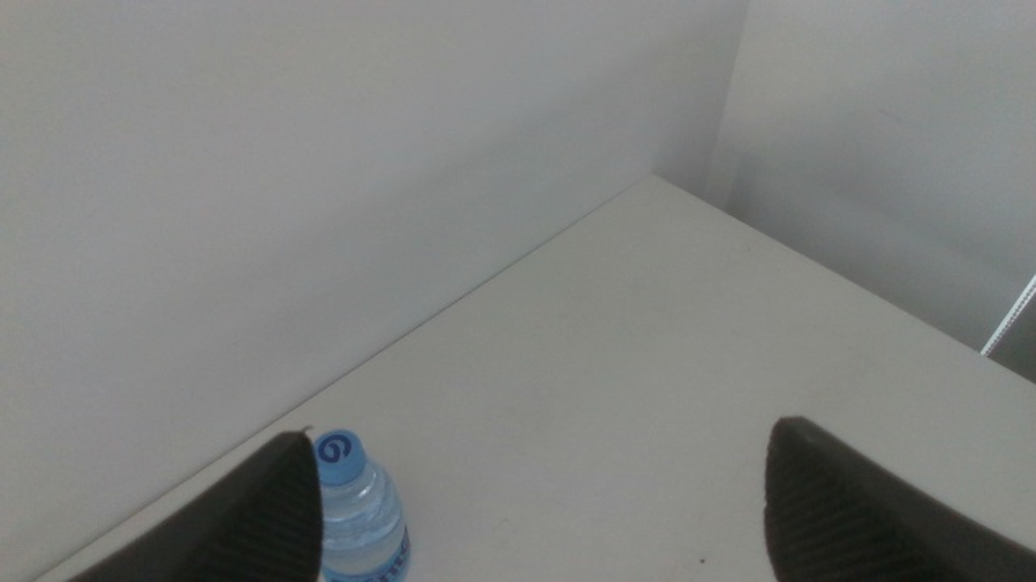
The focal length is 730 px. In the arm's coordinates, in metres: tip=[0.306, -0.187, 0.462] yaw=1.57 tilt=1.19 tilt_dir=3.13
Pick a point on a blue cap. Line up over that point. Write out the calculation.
Blue cap: at (335, 447)
Where the gripper would land: below the picture
Offset right in the picture ~ -0.116 m
Offset up in the picture ~ 0.203 m
Picture right, in the arm's axes = (cos(yaw), sin(yaw)) = (cos(1.57), sin(1.57)) = (0.001, 1.000)
Picture up, in the arm's axes = (-sin(yaw), cos(yaw)) = (-1.000, 0.001)
Move = offset right * picture right + offset up * picture up = -0.116 * (0.001, 1.000) + 0.203 * (-1.000, 0.001) = (-0.203, -0.116) m
Goal = tip + move = (0.306, -0.187) + (-0.203, -0.116) = (0.103, -0.303) m
Distance to move = sqrt((-0.203)**2 + (-0.116)**2) = 0.234 m
Lined up before the move (within 0.02 m)? 0.234 >= 0.02, so no
